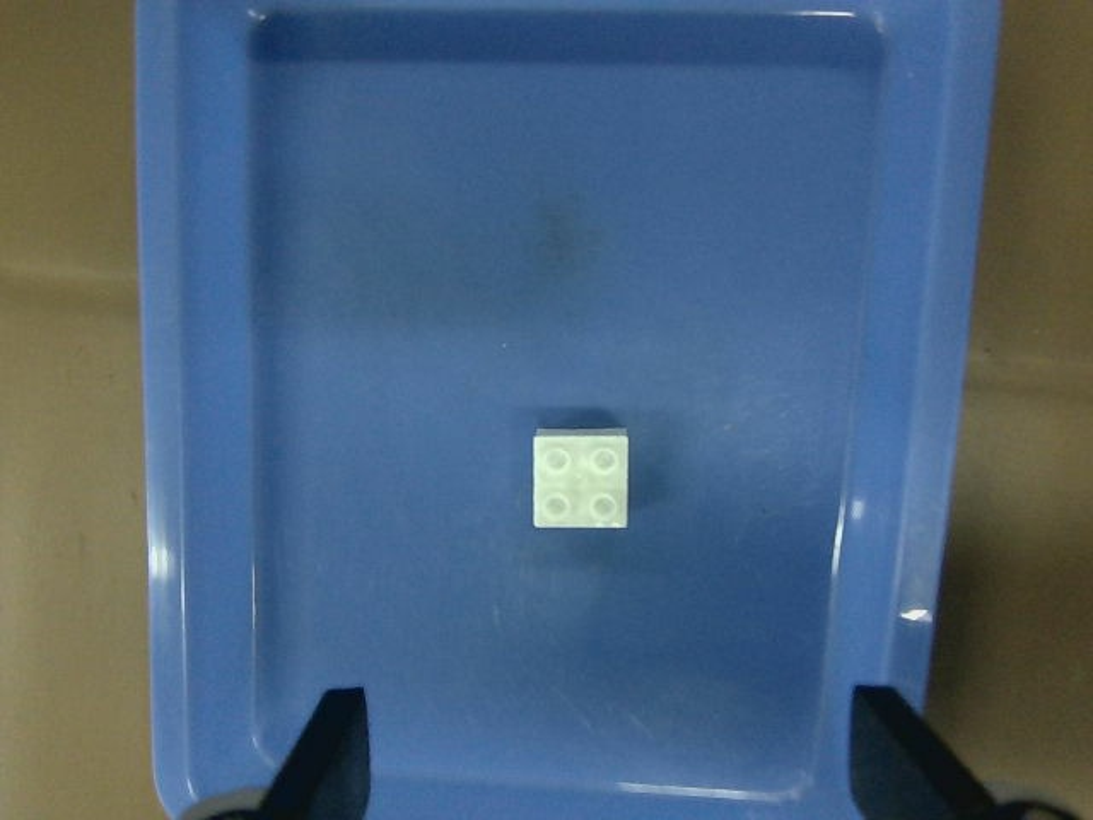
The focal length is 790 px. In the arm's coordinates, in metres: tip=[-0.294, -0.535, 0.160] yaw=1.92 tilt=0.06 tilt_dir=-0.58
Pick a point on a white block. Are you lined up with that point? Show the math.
White block: at (583, 465)
Spot straight below the gripper: (600, 513)
Gap right in the picture ≈ -0.007 m
Gap up in the picture ≈ 0.019 m
Picture right, in the arm's axes = (cos(yaw), sin(yaw)) = (cos(1.92), sin(1.92)) = (-0.342, 0.940)
Picture up, in the arm's axes = (-sin(yaw), cos(yaw)) = (-0.940, -0.342)
Move = gap right × picture right + gap up × picture up = -0.007 × (-0.342, 0.940) + 0.019 × (-0.940, -0.342) = (-0.015, -0.013) m
New position = tip + move = (-0.294, -0.535) + (-0.015, -0.013) = (-0.309, -0.548) m
Distance to move = √((-0.015)² + (-0.013)²) = 0.01985 m
Lined up (within 0.02 m)? 0.01985 < 0.02, so yes
